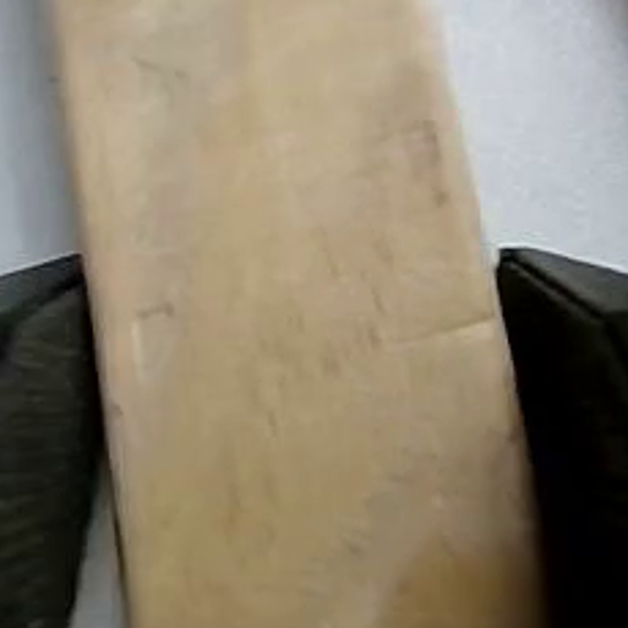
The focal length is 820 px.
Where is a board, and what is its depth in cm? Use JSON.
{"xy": [331, 574], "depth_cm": 7.2}
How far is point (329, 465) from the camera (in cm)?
7.4
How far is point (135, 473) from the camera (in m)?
0.076
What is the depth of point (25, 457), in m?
0.070
